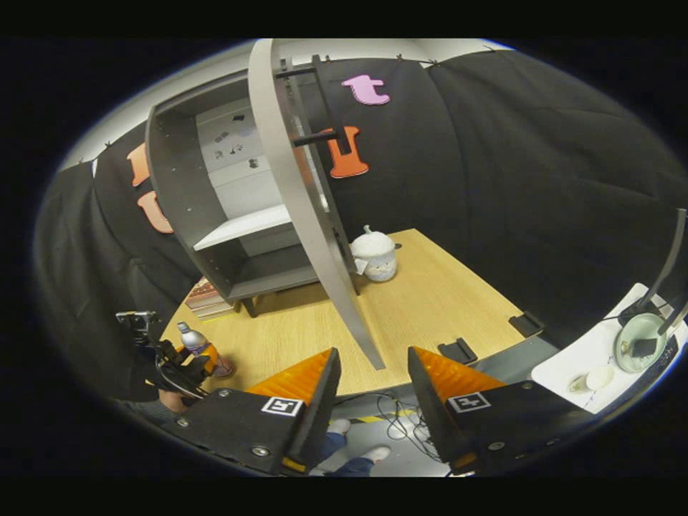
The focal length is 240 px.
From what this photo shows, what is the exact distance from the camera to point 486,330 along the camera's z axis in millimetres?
479

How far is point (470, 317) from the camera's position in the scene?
54.3 centimetres

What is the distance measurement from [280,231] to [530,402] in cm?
93.3

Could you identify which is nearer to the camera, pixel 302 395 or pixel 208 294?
pixel 302 395

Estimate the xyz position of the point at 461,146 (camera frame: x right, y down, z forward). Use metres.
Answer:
(0.620, -0.704, 0.985)

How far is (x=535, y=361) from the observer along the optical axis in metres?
0.848

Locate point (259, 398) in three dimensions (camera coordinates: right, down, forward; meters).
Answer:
(-0.038, 0.065, 0.073)

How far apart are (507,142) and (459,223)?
66.0 cm

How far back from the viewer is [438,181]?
110.5cm

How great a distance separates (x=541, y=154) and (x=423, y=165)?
618mm

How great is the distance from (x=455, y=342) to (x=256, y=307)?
2.199ft

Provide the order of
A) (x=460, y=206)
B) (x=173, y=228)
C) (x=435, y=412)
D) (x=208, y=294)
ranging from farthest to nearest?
(x=460, y=206)
(x=208, y=294)
(x=173, y=228)
(x=435, y=412)

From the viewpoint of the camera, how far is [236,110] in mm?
572

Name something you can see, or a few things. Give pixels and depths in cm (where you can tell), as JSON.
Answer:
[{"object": "white side table", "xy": [595, 365]}, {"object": "white lidded pot", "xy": [374, 256], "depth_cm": 79.2}]

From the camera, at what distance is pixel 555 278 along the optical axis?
2.550 ft

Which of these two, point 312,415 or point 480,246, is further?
point 480,246

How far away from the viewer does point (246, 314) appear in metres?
0.749

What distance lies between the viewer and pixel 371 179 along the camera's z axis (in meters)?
1.088
